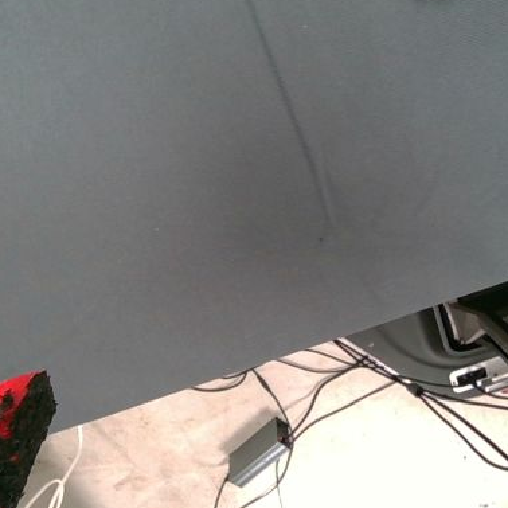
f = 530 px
Query: How wide do my fingers need to spread to hold the small grey box (m)? Reply in plain English.
Result: The physical width of the small grey box comes out to 0.10 metres.
Query: At what distance from the camera does the small grey box appear (m)? Reply in plain English.
Result: The estimated depth of the small grey box from the camera is 1.50 metres.
Query: Need the small grey box's length. (in m) Reply in plain English.
Result: The actual length of the small grey box is close to 0.23 metres.
